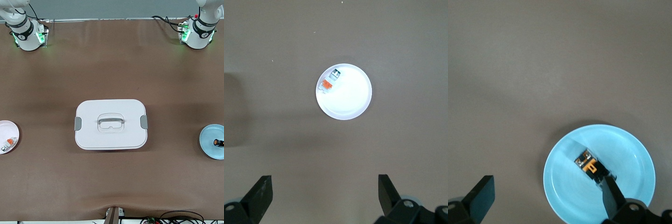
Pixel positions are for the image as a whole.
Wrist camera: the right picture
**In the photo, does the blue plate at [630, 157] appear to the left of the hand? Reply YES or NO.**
NO.

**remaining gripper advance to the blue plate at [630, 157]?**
Roughly 146 mm.

